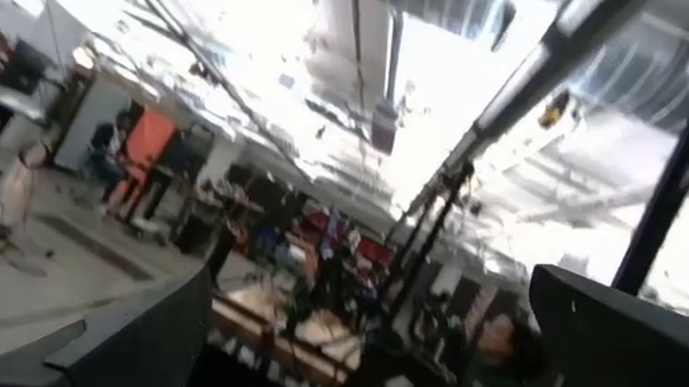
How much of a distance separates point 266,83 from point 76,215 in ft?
9.205

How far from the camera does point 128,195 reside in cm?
538.4

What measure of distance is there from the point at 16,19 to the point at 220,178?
2542mm

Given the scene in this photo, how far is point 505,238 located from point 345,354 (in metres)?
3.743

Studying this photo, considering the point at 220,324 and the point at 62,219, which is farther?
the point at 62,219

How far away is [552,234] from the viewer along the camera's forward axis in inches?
195.99

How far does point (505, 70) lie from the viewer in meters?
2.389

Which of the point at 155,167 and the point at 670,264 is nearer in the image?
the point at 670,264

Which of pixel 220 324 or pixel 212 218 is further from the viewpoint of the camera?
pixel 212 218

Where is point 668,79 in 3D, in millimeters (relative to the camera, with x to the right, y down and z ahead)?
(1579, -556, 2140)

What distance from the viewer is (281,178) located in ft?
17.996

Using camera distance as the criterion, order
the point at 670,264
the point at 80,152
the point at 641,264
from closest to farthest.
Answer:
the point at 641,264
the point at 670,264
the point at 80,152

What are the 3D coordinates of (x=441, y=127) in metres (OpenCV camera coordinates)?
(0.973, -0.663, 4.406)

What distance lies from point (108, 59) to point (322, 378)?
5209 mm

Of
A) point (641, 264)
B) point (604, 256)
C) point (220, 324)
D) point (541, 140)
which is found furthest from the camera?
point (604, 256)

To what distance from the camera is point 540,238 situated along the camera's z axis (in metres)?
5.048

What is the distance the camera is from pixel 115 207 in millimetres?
5362

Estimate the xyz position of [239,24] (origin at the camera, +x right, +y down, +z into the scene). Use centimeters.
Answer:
(-102.4, -164.4, 425.2)

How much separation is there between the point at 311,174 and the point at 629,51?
3.819 meters

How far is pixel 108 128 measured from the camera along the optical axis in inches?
208.63

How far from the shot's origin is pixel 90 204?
210.29 inches

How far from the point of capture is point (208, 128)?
18.092 ft

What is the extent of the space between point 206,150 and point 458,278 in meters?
3.500
